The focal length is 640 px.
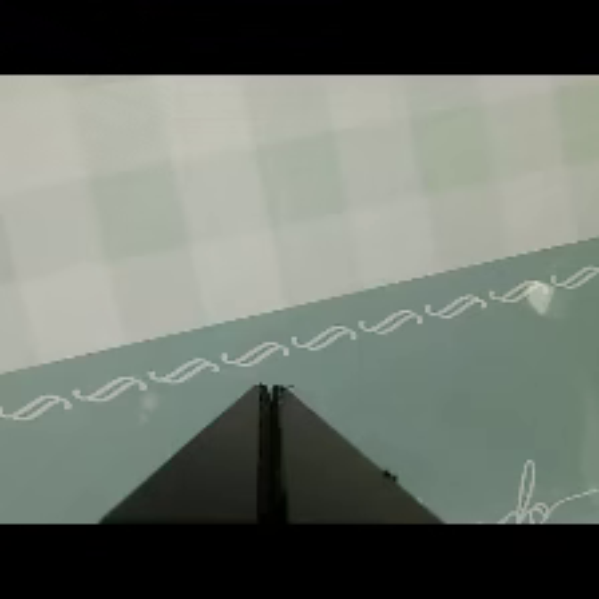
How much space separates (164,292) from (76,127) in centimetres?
8.3

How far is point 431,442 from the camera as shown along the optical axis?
0.32 metres

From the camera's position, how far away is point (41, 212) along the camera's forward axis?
286 mm

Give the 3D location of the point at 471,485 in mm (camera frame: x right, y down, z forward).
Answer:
(99, 90, 329)

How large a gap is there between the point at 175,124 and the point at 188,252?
5.9 centimetres

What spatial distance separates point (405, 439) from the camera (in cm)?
32.2

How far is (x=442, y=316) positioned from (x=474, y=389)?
0.135 feet

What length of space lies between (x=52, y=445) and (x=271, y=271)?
12.9cm

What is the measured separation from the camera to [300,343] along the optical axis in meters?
0.31

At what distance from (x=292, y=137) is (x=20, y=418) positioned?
0.591 ft

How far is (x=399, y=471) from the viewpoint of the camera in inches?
12.72

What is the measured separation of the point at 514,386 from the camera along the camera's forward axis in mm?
331

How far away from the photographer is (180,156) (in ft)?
0.97

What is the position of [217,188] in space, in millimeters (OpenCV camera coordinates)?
(-28, -56, 298)

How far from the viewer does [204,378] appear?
0.996 feet

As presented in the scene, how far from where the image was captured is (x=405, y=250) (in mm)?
316

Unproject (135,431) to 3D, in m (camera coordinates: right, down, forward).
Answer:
(-0.067, 0.057, 0.300)

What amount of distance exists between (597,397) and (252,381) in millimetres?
184
